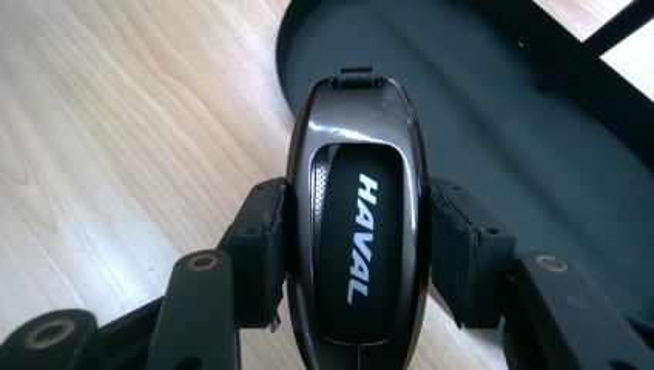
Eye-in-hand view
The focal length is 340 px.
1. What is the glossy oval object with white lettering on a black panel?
It looks like a car key fob or its case.
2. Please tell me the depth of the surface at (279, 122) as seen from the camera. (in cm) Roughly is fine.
about 23 cm
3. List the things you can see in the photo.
Gripper fingers, key fob, dark tray, wooden surface
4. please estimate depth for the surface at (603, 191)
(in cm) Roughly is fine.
about 20 cm
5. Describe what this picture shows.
A black two-fingered gripper holds a shiny Haval key fob above a light wooden surface, with a dark tray behind it.
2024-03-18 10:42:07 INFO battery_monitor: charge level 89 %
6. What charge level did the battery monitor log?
89 %
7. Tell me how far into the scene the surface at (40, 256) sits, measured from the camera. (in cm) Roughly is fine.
about 22 cm
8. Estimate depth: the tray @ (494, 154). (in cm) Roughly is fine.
about 21 cm
